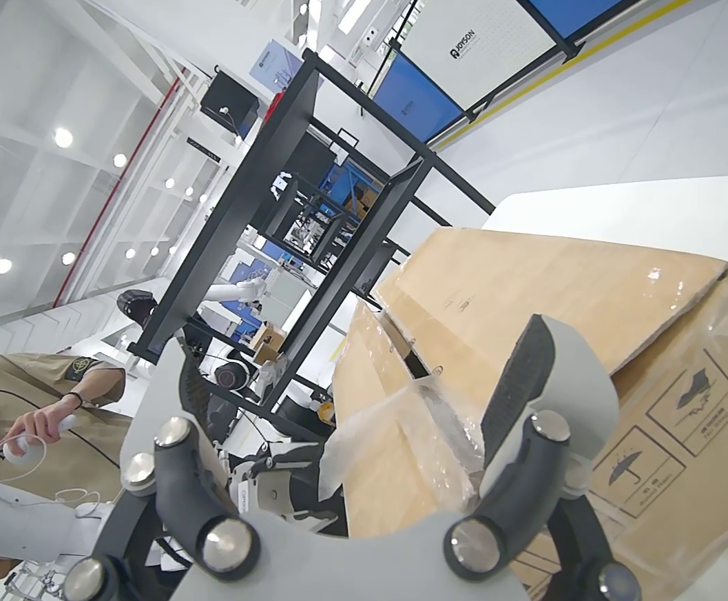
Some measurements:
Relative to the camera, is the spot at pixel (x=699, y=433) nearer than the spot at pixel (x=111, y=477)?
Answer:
yep
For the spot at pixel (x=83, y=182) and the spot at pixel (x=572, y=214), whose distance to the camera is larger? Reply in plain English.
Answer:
From the camera's viewpoint, the farther of the spot at pixel (x=83, y=182) and the spot at pixel (x=572, y=214) is the spot at pixel (x=83, y=182).
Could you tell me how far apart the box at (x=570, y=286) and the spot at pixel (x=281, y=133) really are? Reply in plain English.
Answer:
In the real scene, the box at (x=570, y=286) and the spot at pixel (x=281, y=133) are separated by 31.0in, point to point.
